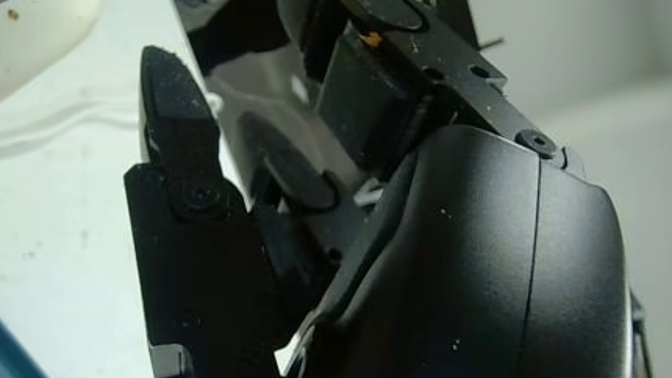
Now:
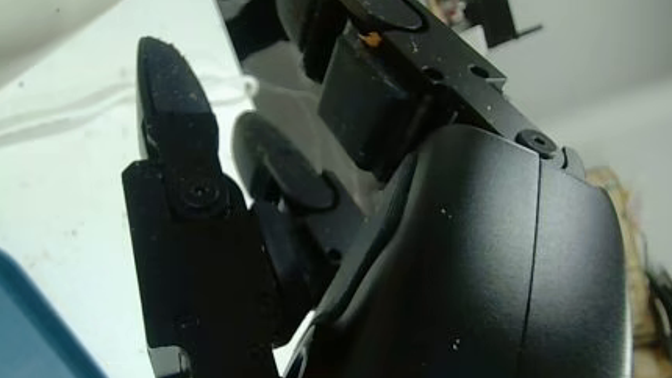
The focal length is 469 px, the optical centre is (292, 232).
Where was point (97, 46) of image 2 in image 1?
[58, 66]
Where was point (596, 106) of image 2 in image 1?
[554, 118]
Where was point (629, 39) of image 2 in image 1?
[584, 54]
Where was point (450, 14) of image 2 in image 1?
hidden
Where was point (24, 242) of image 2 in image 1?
out of view
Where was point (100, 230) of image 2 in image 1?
[59, 250]
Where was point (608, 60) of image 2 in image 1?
[566, 73]
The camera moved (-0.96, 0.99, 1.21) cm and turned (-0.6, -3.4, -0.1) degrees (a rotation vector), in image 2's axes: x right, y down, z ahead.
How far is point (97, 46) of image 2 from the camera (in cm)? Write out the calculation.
In image 1: (58, 66)
Lens distortion: small
Without the rotation = (58, 66) rotated by (0.6, 3.4, 0.1) degrees = (91, 65)
Parallax in y = 65 - 46 = 19 px
Pixels from centre = 65 - 232 = -167 px
Depth = (focal length * move down - pixels from centre * move ahead) / parallax = (469 * 0.99 - (-167) * 1.21) / 19 = (464.31 - (-202.07)) / 19 = 666.38 / 19 = 35.1 cm
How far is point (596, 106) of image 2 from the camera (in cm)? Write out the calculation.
In image 1: (554, 118)
Lens distortion: small
Without the rotation = (554, 118) rotated by (0.6, 3.4, 0.1) degrees = (593, 109)
Parallax in x = 593 - 596 = -3 px, too small to triangulate
Depth: about 291.5 cm
